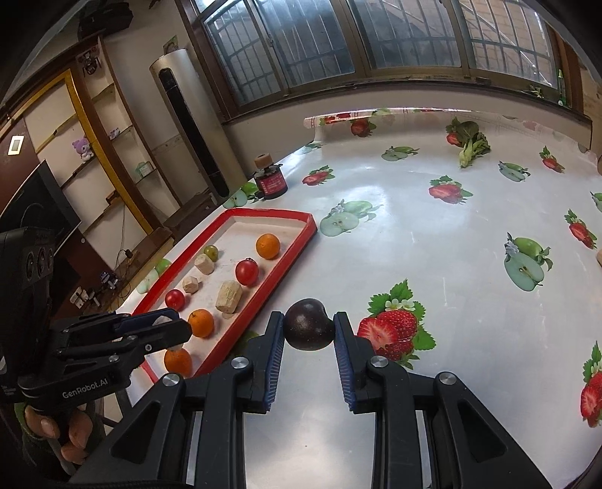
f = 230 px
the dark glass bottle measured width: 2.2 inches.
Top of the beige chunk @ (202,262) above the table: 1.1 inches.
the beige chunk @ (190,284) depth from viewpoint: 12.3 inches.
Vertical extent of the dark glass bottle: 3.4 inches.
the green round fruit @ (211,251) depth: 14.1 inches.
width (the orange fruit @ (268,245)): 1.3 inches.
